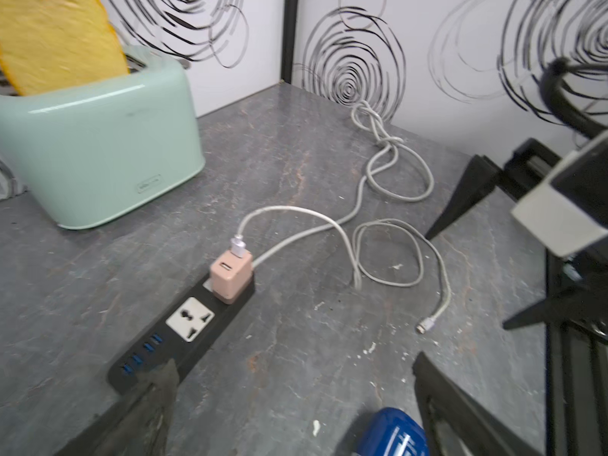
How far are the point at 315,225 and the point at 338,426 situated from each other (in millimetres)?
243

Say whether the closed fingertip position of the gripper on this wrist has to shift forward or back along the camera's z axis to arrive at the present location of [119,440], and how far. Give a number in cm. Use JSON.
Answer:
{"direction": "back", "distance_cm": 3.2}

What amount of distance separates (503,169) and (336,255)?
210 millimetres

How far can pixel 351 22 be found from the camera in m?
0.665

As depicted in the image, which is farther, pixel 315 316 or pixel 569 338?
pixel 569 338

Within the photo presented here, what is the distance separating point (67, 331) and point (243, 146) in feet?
1.293

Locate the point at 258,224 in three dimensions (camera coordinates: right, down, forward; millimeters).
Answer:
(-71, -5, 392)

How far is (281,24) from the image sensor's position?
2.389ft

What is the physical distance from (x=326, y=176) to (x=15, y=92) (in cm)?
41.9

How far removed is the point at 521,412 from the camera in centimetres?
27.1

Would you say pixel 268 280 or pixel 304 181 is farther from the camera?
pixel 304 181

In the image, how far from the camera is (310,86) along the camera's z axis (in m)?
0.814

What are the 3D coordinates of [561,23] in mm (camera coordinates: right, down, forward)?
(462, -344, 484)

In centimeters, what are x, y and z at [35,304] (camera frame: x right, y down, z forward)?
(-30.1, 8.0, 27.2)

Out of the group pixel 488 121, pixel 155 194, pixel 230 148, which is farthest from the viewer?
pixel 488 121

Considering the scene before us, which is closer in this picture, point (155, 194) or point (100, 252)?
point (100, 252)

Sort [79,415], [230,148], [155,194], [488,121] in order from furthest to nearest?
1. [488,121]
2. [230,148]
3. [155,194]
4. [79,415]

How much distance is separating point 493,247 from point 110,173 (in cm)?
56.8

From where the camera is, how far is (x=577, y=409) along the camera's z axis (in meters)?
0.280

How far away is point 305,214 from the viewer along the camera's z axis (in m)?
0.420

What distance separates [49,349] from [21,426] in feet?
0.202

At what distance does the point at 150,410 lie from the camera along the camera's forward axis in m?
0.076

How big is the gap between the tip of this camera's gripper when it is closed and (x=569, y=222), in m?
0.142

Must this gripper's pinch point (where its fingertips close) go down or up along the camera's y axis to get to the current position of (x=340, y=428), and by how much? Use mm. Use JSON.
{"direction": "down", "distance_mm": 125}

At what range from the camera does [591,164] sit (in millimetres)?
116

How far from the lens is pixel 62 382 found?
230mm

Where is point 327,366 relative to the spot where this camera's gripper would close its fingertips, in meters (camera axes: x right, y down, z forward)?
(0.028, 0.087, 0.179)
